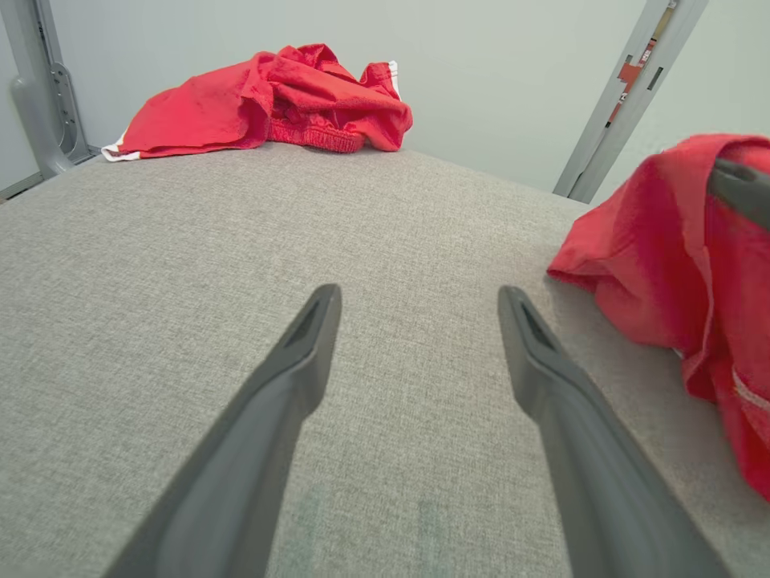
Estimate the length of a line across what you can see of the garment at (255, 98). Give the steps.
Physical span ≈ 8.4 cm
Edges: (254, 55), (257, 145)
Span in pixels = √((257 - 254)² + (145 - 55)²) = 90 px
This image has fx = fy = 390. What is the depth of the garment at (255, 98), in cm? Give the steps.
Distance = focal length · physical span / span in pixels = 390 · 8.4 / 90 = 36.4 cm
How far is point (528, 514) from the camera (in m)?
0.17
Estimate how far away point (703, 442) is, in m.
0.21
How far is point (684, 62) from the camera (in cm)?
57.9
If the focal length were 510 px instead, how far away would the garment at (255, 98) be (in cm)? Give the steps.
Distance = focal length · physical span / span in pixels = 510 · 8.4 / 90 = 47.6 cm
